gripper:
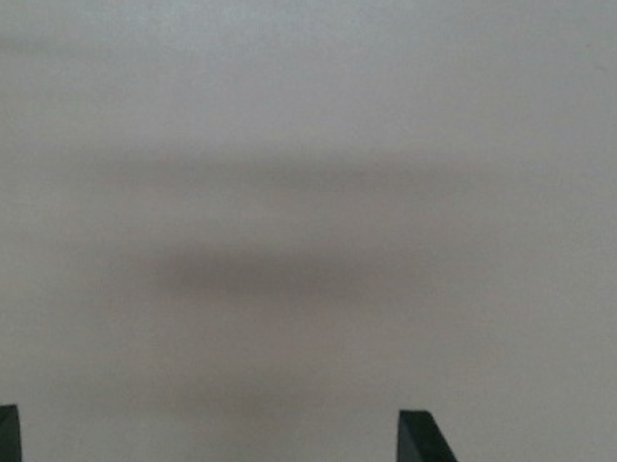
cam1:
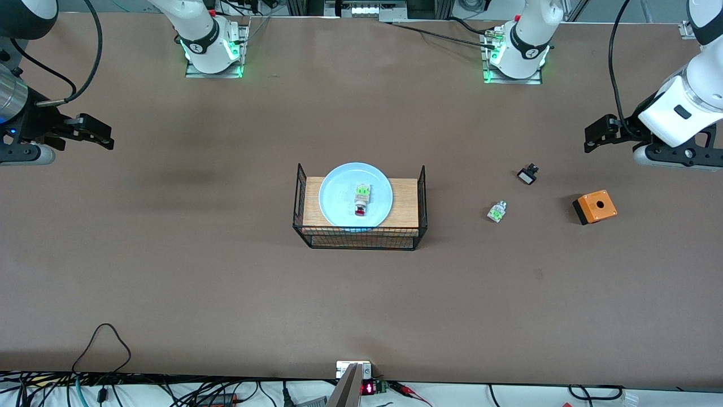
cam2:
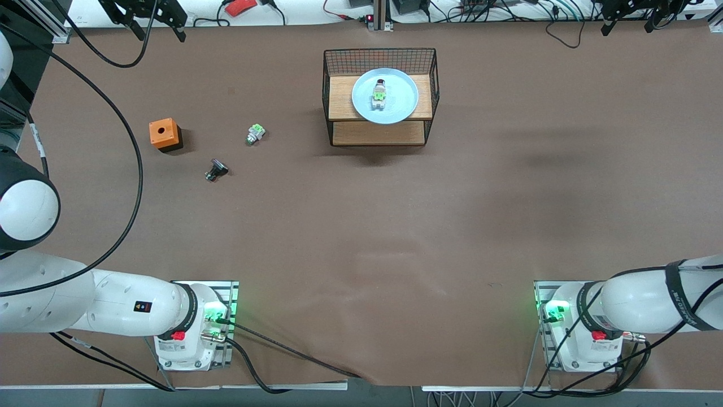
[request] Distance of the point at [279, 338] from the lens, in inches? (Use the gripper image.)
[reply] 23.2 in
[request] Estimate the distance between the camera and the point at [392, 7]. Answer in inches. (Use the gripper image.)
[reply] 20.5 in
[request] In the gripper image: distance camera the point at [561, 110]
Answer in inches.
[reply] 21.9 in
